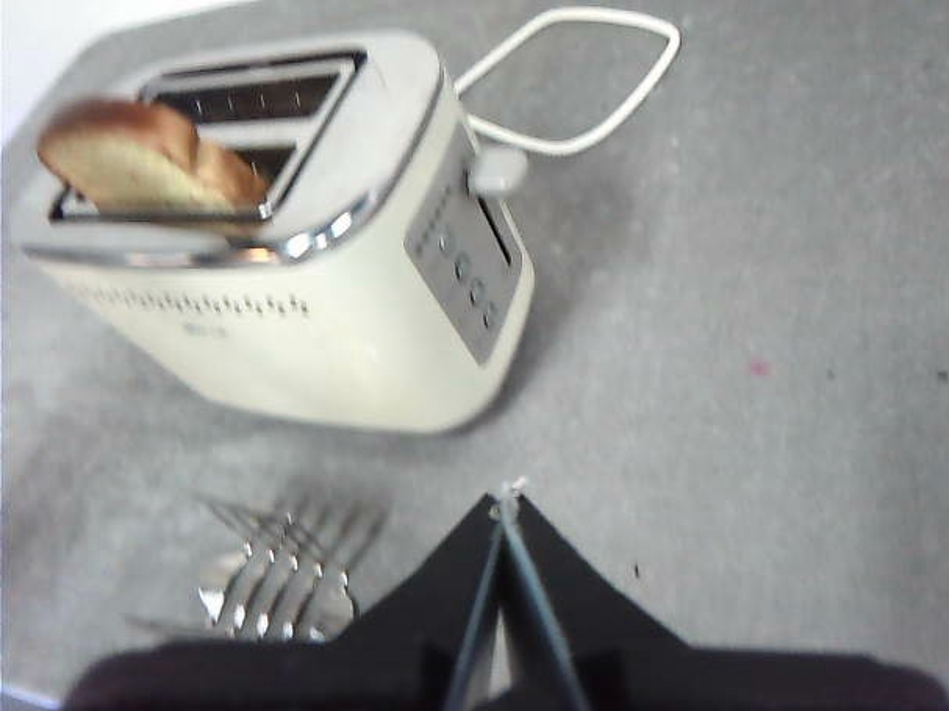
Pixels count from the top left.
Determine how far the end effector tips are from the toaster at (366,305). Answer in meters. Digits only.
=> 0.215
Give the distance from the end effector fingertips to the bread at (130,155). Answer in meters. Digits only.
=> 0.273
